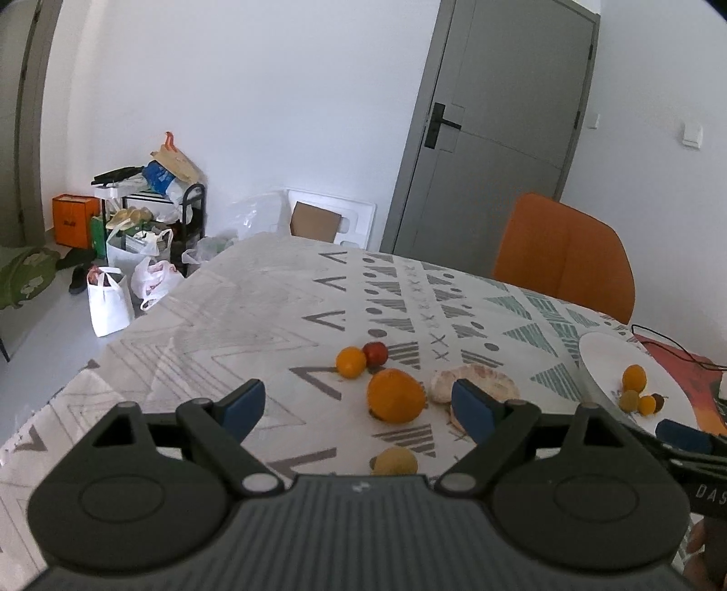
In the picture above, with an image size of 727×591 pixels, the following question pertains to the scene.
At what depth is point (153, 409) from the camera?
0.635 feet

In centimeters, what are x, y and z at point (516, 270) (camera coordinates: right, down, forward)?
(35.5, -7.8, 71.1)

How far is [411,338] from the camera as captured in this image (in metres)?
0.329

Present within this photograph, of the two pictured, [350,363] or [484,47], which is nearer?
[350,363]

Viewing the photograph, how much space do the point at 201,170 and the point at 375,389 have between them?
1807mm

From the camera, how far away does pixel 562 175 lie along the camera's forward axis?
4.885ft

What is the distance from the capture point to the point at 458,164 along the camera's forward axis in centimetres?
153.0

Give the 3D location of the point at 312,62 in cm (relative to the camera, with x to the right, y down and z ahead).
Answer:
(-23.6, -117.6, 133.2)

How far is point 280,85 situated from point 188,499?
5.856ft

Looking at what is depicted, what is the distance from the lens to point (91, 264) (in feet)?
5.016

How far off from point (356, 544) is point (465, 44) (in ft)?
6.001

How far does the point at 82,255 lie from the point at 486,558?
236.3 cm

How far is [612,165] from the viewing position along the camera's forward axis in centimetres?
111.6

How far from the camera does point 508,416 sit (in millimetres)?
96

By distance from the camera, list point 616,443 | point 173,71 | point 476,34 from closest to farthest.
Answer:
point 616,443 < point 476,34 < point 173,71

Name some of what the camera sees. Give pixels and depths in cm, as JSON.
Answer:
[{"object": "red fruit", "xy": [375, 353], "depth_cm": 28.2}, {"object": "small orange fruit", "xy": [350, 362], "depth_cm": 26.8}, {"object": "large orange", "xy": [395, 396], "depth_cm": 22.9}, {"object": "pale yellow fruit", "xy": [395, 460], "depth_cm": 18.9}]

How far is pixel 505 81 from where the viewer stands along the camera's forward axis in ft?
4.267

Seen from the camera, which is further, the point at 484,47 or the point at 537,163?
the point at 537,163
